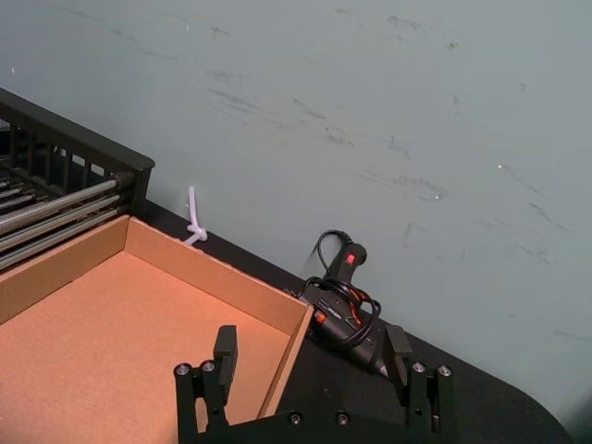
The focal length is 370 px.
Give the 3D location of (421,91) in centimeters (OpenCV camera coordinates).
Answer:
(11.4, -12.6, 33.5)

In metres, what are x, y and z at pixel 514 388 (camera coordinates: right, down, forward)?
(0.235, 0.174, 0.392)

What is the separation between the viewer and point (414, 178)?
1.190 feet

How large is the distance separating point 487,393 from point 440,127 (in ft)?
0.90

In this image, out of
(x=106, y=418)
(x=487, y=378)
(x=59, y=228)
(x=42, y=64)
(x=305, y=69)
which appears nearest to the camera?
(x=106, y=418)

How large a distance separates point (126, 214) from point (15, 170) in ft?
0.47

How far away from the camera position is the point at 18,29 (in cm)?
44.9

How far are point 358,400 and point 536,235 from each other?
23.0cm

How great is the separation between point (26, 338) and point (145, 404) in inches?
3.79

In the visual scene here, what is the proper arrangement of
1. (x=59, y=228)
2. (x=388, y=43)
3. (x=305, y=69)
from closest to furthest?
(x=59, y=228) → (x=388, y=43) → (x=305, y=69)

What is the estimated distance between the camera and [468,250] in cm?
37.2

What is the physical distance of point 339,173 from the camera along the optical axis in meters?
0.38

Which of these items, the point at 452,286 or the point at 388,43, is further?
the point at 452,286

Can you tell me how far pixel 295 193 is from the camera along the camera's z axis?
1.327 ft

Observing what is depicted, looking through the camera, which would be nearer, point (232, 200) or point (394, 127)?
point (394, 127)

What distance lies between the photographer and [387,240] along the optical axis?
0.39 metres

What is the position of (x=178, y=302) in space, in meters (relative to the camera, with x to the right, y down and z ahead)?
(-0.109, 0.067, 0.329)

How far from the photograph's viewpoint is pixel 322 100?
14.27 inches

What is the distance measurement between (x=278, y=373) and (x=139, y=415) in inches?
3.90

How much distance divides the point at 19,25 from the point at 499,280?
633 mm

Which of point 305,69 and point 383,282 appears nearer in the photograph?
point 305,69

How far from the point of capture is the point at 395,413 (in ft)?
1.01

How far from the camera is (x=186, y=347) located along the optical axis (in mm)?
289
